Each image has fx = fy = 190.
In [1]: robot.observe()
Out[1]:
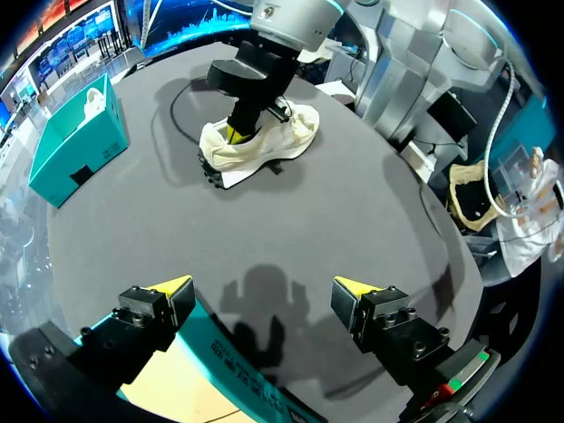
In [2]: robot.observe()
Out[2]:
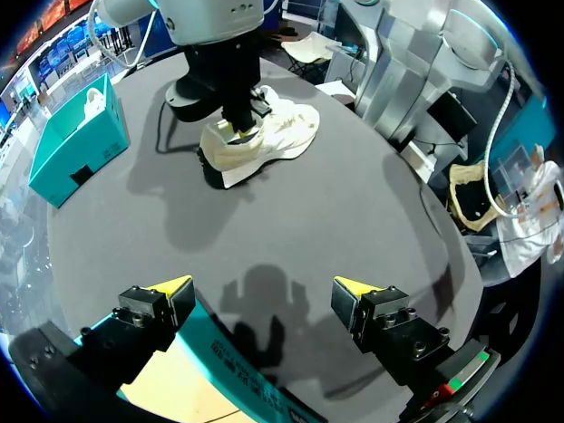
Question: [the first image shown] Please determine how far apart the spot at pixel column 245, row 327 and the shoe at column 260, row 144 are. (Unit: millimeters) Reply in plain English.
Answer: Looks like 304 millimetres.

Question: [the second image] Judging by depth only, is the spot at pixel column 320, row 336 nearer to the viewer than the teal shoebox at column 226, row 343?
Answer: No

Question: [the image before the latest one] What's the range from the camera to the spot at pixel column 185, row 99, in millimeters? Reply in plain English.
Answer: It's roughly 450 millimetres from the lens.

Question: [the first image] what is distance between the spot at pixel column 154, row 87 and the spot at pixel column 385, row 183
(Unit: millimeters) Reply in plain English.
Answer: About 812 millimetres.

